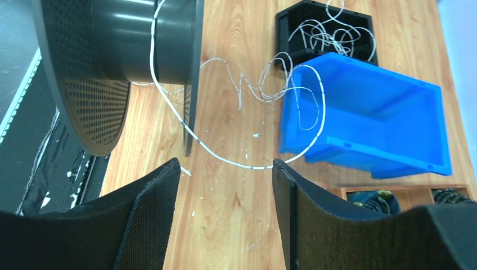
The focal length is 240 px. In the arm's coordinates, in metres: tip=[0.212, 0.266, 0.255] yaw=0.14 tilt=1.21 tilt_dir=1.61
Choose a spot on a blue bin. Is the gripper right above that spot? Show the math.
Blue bin: at (383, 138)
Spot straight below the gripper: (194, 196)
Offset right in the image ≈ 0.364 m
Offset up in the image ≈ 0.116 m
Image right, in the arm's axes = (cos(yaw), sin(yaw)) = (cos(0.14), sin(0.14)) = (0.990, 0.140)
Image up, in the arm's axes = (-sin(yaw), cos(yaw)) = (-0.140, 0.990)
Move = offset right * image right + offset up * image up = 0.364 * (0.990, 0.140) + 0.116 * (-0.140, 0.990) = (0.344, 0.166) m
Goal = tip + move = (0.212, 0.266) + (0.344, 0.166) = (0.556, 0.432) m
Distance to move = sqrt(0.344^2 + 0.166^2) = 0.382 m
Lined up (within 0.02 m)? 0.382 >= 0.02, so no
